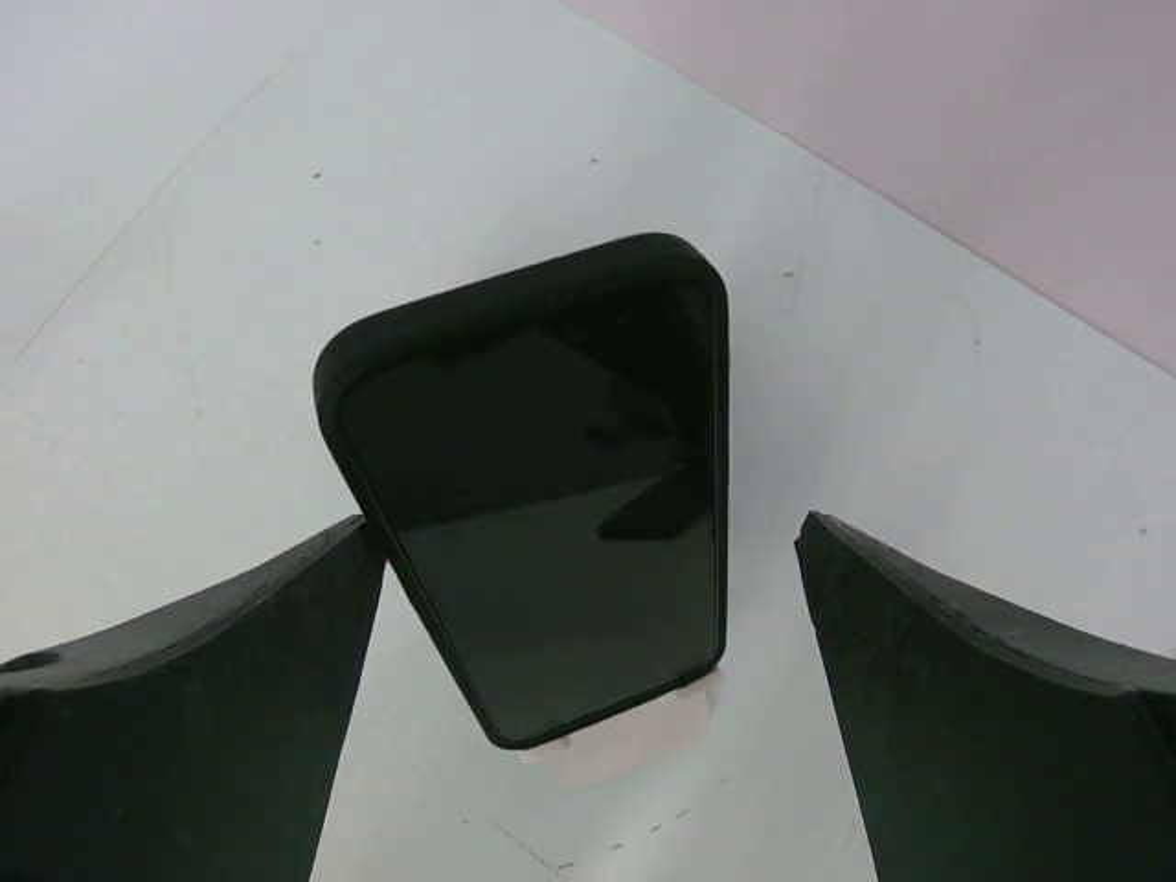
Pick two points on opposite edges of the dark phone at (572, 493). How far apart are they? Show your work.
Real size ≈ 7.4 cm
Opposite edges: (386, 551), (727, 445)
Size in the image = √((727 - 386)² + (551 - 445)²) = 357 px
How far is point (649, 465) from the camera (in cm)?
15.0
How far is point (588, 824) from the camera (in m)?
0.260
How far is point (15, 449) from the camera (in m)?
0.283
